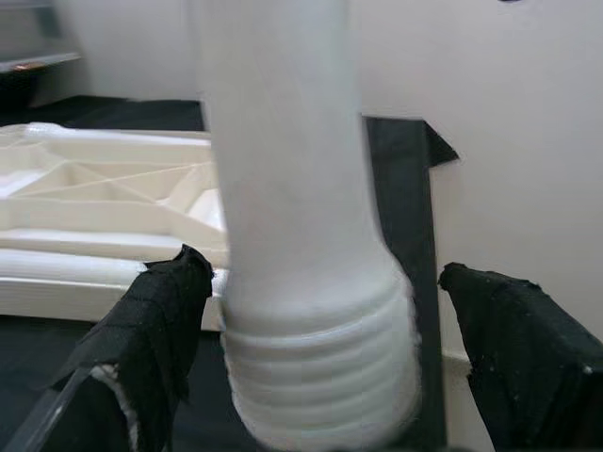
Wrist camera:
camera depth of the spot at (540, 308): 71 mm
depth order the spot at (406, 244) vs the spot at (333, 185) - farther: The spot at (406, 244)
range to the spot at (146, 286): 76 mm
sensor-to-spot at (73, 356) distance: 60 mm
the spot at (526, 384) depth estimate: 69 mm
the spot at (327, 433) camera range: 86 mm
